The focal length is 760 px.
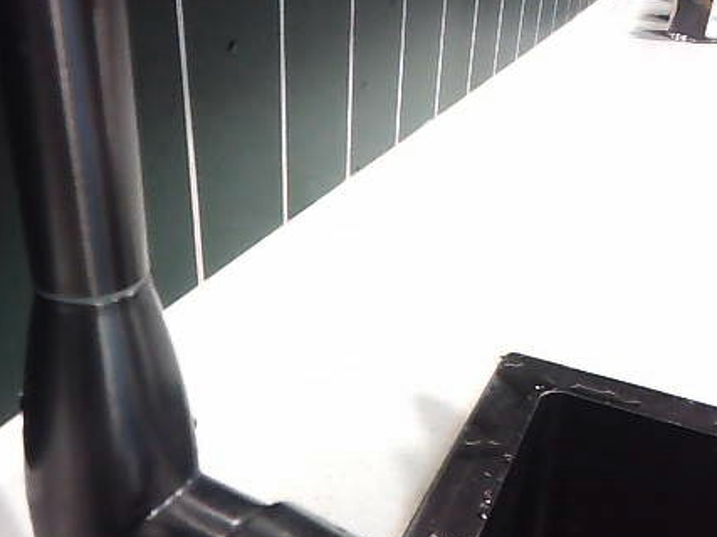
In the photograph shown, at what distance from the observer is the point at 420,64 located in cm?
54.8

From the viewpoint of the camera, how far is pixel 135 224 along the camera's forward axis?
154 mm

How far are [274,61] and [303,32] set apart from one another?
0.098 ft

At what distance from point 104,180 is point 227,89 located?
8.05 inches

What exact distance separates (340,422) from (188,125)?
0.148 m

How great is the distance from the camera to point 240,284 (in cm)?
36.3

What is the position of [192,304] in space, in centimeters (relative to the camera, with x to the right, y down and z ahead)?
(-7.4, 1.6, 33.8)

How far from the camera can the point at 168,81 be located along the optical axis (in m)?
0.302

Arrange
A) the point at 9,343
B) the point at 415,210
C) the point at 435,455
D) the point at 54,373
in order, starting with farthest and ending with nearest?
the point at 415,210, the point at 435,455, the point at 9,343, the point at 54,373

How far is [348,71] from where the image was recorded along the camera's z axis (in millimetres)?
443

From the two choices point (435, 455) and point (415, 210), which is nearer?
point (435, 455)

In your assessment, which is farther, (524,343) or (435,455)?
(524,343)

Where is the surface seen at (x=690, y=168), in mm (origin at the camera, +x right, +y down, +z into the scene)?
(282, -85, 668)

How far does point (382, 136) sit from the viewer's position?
511mm

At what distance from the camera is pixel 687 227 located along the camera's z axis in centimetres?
55.8

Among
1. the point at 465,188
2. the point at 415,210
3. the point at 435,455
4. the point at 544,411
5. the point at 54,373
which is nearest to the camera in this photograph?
the point at 54,373

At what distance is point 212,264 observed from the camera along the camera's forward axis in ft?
1.158

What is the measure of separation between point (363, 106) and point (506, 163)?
0.757 ft

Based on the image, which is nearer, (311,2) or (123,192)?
(123,192)

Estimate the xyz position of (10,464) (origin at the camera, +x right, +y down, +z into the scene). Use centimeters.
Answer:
(-11.3, 6.3, 24.2)

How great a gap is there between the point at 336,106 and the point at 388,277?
0.360 ft

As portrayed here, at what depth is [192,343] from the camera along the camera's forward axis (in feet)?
1.101

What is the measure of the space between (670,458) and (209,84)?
0.879ft
